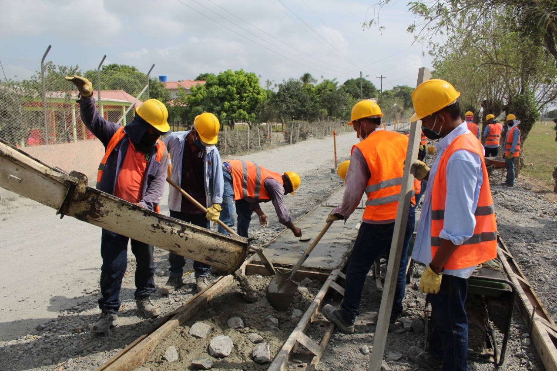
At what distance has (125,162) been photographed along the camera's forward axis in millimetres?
3293

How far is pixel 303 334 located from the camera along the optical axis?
10.1ft

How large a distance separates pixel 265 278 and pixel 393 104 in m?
62.8

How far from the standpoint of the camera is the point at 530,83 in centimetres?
1509

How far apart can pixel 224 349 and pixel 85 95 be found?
223 centimetres

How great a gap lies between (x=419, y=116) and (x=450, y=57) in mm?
14555

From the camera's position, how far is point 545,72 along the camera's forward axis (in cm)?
1233

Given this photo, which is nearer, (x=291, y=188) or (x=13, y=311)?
(x=13, y=311)

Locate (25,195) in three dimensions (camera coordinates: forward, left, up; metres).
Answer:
(2.23, 1.42, -0.06)

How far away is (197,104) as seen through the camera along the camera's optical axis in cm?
2550

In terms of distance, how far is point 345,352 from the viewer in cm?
319

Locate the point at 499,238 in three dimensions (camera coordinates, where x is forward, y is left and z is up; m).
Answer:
(5.62, -3.12, -0.74)

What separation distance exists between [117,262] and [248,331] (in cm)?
123

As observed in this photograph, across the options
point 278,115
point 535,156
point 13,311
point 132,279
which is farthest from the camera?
point 278,115

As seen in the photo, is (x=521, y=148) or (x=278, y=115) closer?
(x=521, y=148)

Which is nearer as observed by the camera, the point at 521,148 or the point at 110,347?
the point at 110,347

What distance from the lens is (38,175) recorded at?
2.27 m

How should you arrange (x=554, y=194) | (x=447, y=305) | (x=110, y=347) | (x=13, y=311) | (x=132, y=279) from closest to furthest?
(x=447, y=305) < (x=110, y=347) < (x=13, y=311) < (x=132, y=279) < (x=554, y=194)

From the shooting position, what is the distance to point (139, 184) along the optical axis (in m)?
3.40

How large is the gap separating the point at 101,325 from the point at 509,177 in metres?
11.0

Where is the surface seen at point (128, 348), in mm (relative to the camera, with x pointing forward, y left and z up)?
(2773, 1044, -1136)

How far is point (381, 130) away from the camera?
3381 mm

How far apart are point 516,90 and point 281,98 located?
1704 cm
